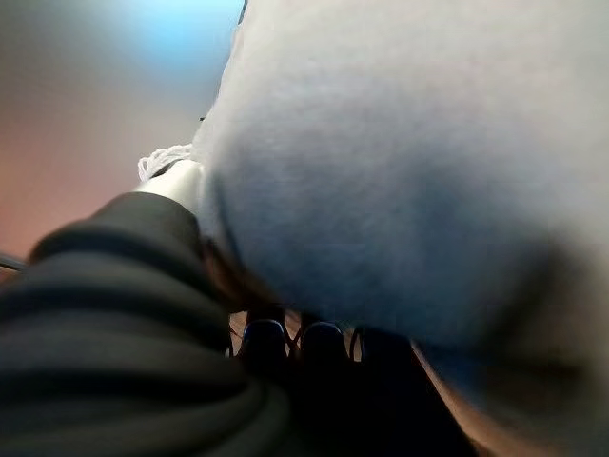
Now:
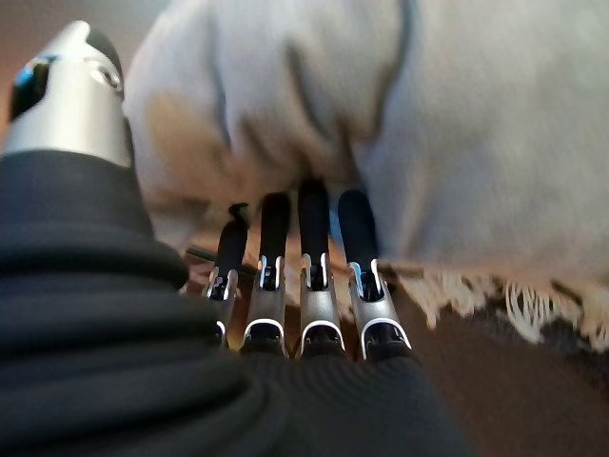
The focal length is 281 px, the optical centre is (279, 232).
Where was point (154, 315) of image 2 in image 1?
on the gripper
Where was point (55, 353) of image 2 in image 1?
on the gripper
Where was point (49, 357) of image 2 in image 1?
on the gripper
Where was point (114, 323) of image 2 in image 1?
on the gripper
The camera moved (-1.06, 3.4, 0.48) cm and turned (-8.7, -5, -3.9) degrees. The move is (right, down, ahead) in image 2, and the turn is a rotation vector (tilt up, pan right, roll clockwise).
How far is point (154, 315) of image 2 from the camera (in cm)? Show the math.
Match in image 1: it moves with the camera, so can't triangulate
Depth ≈ 5.1 cm
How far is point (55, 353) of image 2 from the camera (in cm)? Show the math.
Match in image 1: it moves with the camera, so can't triangulate
Depth ≈ 4.2 cm
